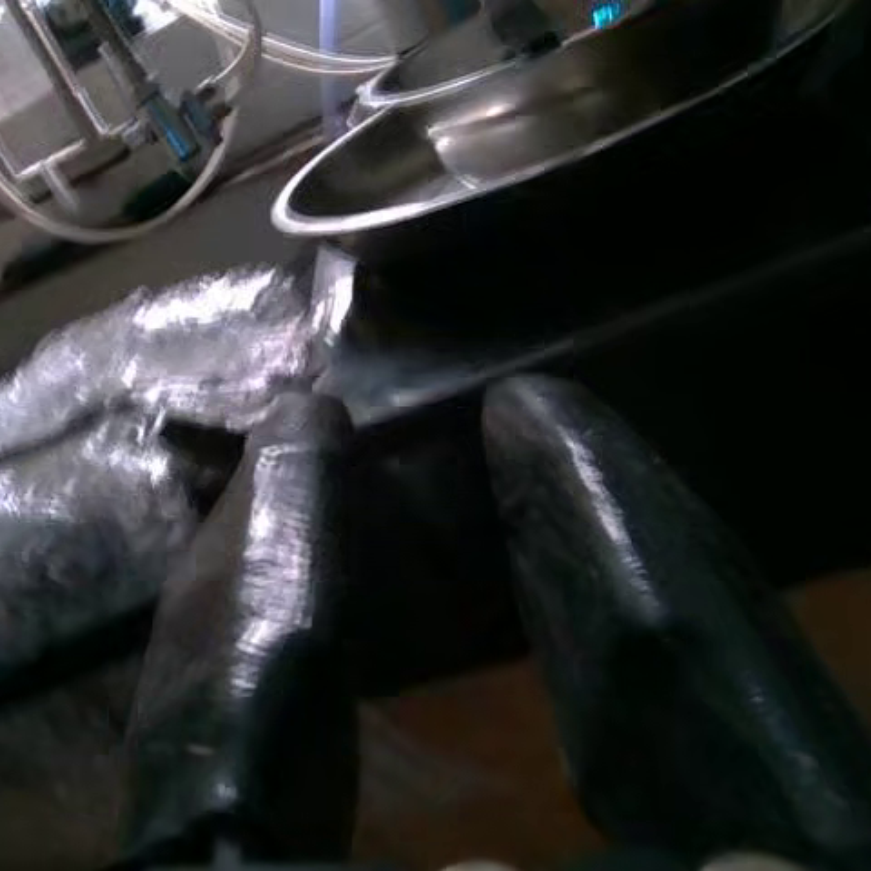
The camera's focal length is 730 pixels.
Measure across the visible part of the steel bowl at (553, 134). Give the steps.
Physical size ≈ 15.0 cm
Edges: (289, 232), (814, 39)
Size in pixels = √((814 - 289)² + (232 - 39)²) = 559 px
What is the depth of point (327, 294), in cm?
24.0
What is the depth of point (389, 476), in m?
0.183
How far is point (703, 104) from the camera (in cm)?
16.3
